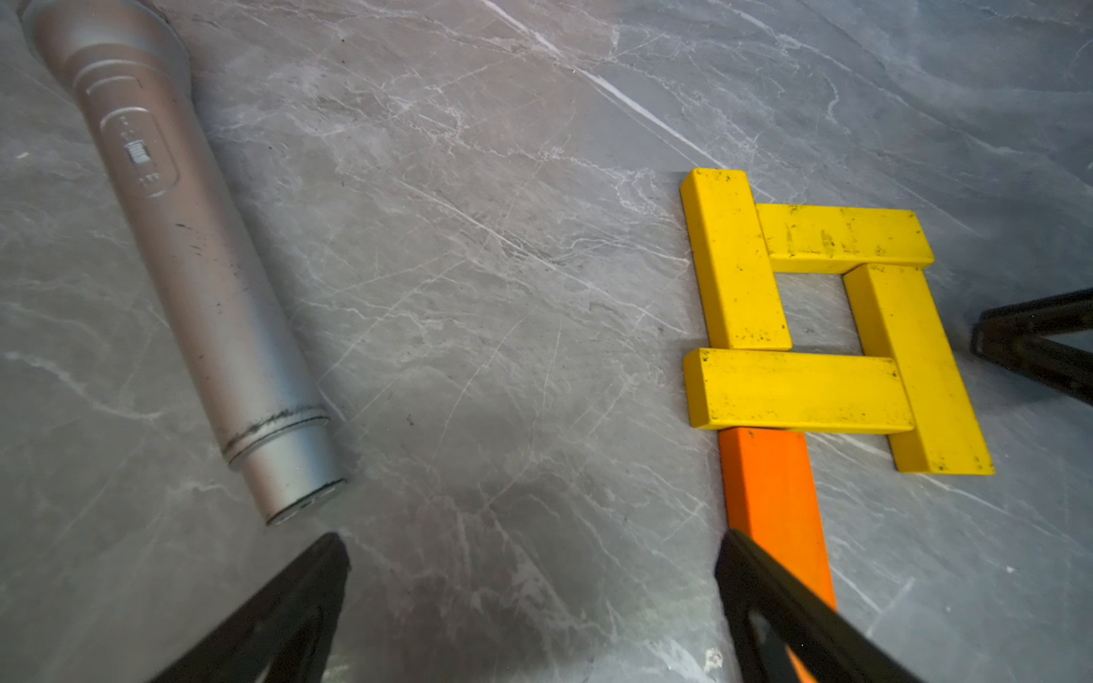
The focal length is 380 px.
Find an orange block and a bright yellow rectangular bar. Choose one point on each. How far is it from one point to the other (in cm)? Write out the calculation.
Orange block: at (772, 503), depth ≈ 14.3 cm
Bright yellow rectangular bar: at (901, 330), depth ≈ 17.5 cm
Gap in the image plane ≈ 10.0 cm
Depth gap = 17.5 - 14.3 = 3.2 cm
Total distance = sqrt(gap in the image plane^2 + depth gap^2) = sqrt(10.0^2 + 3.2^2) = 10.5 cm
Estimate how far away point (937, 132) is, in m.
0.247
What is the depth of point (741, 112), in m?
0.233
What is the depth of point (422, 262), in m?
0.175
